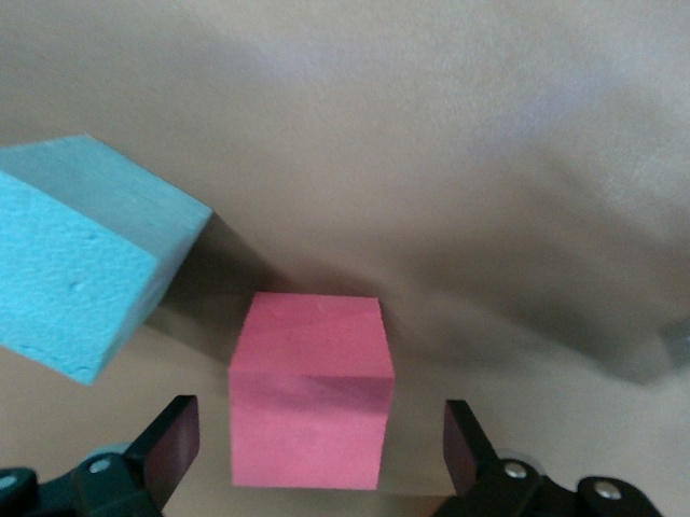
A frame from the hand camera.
[request] Which is farther out, the light blue block seen at (76, 264) or the red block seen at (311, 391)?
[reply] the red block
[request] Which is farther out, the point at (593, 123) or the point at (439, 320)?
[reply] the point at (439, 320)
[request] Which is farther out, the point at (380, 124) or the point at (32, 499)?
[reply] the point at (380, 124)
[request] please estimate depth for the point at (442, 45)
(in millimeters)
[reply] 160 millimetres
